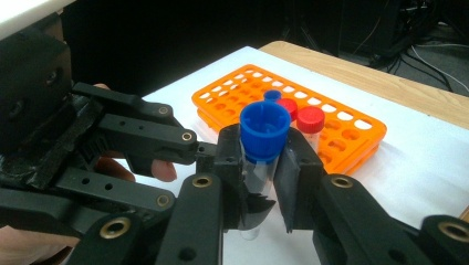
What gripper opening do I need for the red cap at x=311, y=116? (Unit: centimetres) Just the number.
1.9

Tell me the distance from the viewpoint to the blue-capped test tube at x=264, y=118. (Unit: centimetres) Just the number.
7.6

